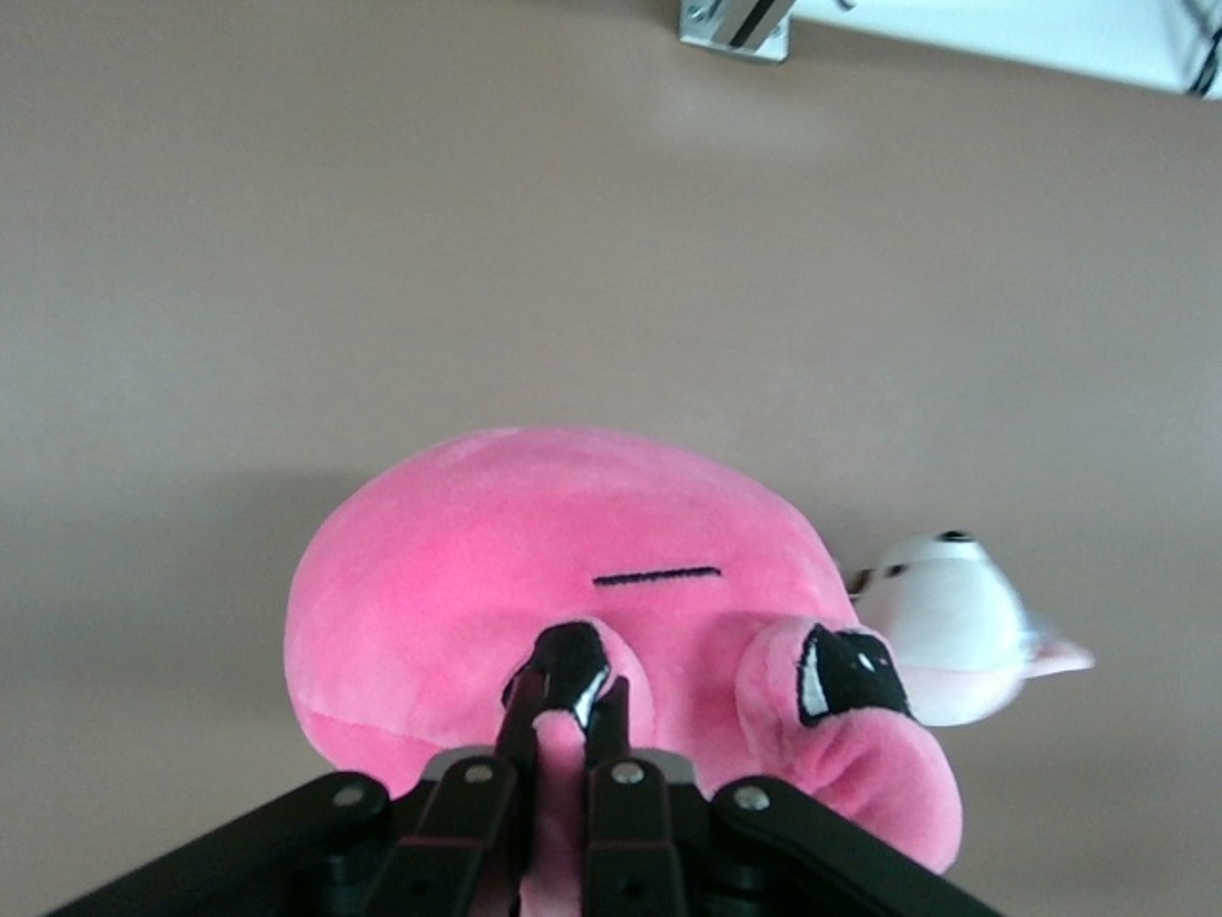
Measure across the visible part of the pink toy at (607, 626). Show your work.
Actual size ≈ 15.7 cm
Endpoints: (294, 582), (890, 667)
Apparent size = √((890 − 294)² + (667 − 582)²) = 602 px
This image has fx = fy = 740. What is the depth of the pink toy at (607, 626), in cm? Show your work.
Distance from the camera = focal length × actual size / apparent size = 740 × 15.7 / 602 = 19.3 cm
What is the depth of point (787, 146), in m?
0.527
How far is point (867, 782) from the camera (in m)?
0.155
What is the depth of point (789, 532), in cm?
21.2
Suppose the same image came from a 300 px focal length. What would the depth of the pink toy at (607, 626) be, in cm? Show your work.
Distance from the camera = focal length × actual size / apparent size = 300 × 15.7 / 602 = 7.8 cm
